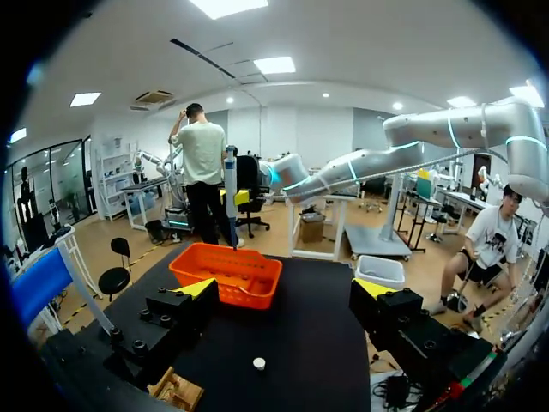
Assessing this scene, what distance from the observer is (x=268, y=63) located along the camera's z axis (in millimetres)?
2094

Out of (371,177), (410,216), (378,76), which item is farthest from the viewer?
(410,216)

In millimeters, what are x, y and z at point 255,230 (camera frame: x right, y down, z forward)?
(-397, 236, 2616)

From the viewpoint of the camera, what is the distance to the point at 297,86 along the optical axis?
3.055m

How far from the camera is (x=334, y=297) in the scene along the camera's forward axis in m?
0.447

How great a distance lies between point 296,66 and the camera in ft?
7.519

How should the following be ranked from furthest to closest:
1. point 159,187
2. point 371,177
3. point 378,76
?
1. point 159,187
2. point 378,76
3. point 371,177

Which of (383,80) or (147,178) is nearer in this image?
(383,80)

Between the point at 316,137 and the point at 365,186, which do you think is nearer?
the point at 365,186

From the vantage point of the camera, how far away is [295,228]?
2.573 metres

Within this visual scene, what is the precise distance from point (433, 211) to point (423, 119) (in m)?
3.740

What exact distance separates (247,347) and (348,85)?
394.4 centimetres

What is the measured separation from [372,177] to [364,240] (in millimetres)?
1830

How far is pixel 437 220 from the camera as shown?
229.7 centimetres

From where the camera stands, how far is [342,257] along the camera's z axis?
194.9 cm

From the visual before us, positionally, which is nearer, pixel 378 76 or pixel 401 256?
pixel 401 256

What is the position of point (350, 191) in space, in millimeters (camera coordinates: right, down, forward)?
(659, -218, 1680)

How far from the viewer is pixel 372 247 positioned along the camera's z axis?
6.373 feet

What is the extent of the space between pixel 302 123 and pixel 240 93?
1.952 metres

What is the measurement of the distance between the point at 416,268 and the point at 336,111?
14.620 ft

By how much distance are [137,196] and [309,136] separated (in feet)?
15.302

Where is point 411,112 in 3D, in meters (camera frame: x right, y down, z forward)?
(3.431, -2.728, 3.376)

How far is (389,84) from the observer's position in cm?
237.0
